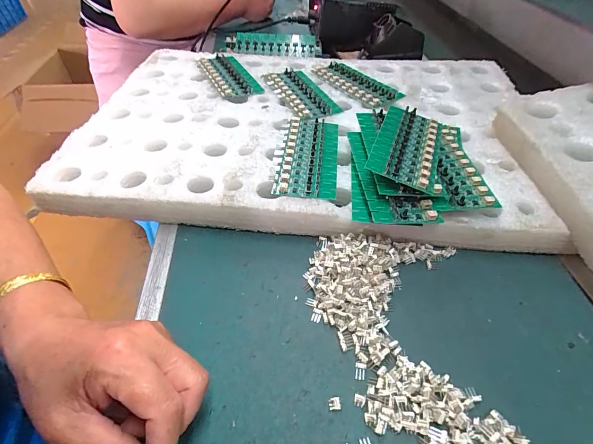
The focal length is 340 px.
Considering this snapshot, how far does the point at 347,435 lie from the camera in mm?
221

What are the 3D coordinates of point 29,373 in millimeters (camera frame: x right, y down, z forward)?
(-153, 87, 192)

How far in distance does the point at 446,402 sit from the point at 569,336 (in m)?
0.127

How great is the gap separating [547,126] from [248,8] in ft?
2.349

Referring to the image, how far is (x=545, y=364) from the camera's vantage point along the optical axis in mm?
255

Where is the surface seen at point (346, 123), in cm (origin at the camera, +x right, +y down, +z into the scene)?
(6.3, -12.5, 43.4)

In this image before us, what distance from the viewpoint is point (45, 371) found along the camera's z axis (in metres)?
0.191

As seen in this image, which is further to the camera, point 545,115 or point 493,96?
point 493,96

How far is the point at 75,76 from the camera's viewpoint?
1.715 meters

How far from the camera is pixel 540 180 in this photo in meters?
0.336

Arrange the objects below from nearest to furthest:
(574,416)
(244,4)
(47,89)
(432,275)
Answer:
(574,416) → (432,275) → (244,4) → (47,89)

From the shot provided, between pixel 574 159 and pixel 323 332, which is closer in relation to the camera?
pixel 323 332

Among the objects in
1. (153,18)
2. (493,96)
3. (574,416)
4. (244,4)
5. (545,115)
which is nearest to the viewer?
(574,416)

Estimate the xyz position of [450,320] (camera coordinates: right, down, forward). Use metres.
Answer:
(0.125, 0.080, 0.278)

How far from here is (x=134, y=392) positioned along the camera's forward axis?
178 millimetres

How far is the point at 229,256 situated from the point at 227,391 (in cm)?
12.2

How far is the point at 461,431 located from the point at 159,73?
22.36 inches

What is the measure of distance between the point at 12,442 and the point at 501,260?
1.413 ft

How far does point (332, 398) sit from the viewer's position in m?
0.233

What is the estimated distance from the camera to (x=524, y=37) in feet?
2.161

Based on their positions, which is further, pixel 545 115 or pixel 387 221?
pixel 545 115

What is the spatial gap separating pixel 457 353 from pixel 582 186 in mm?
184

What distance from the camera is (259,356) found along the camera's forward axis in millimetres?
255
